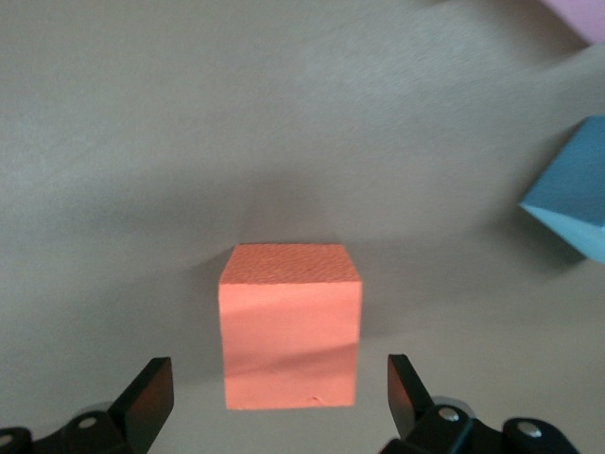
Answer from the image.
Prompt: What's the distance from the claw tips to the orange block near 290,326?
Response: Approximately 0.019m.

